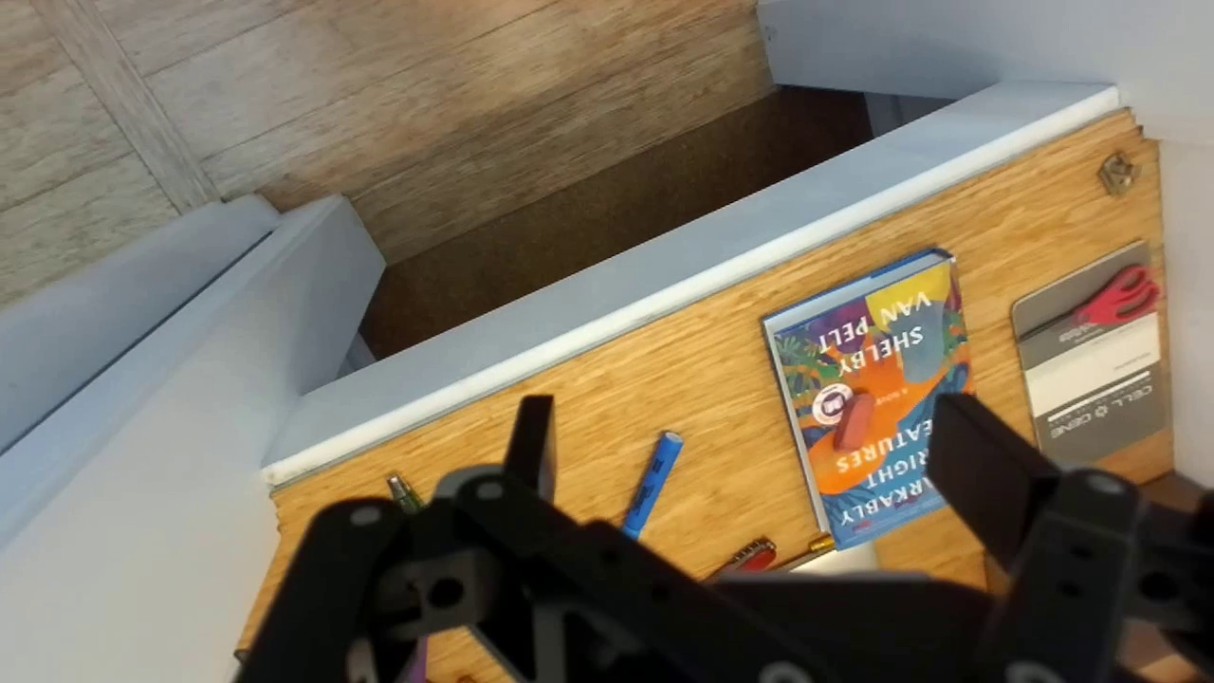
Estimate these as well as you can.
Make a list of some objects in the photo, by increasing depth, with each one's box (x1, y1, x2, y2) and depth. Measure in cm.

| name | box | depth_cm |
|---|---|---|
| colorful paperback book | [763, 249, 972, 549] | 56.4 |
| pink eraser | [834, 393, 875, 451] | 57.9 |
| blue marker | [622, 431, 683, 539] | 58.8 |
| red scissors | [1025, 266, 1160, 341] | 62.7 |
| gray notebook | [1012, 241, 1168, 466] | 65.6 |

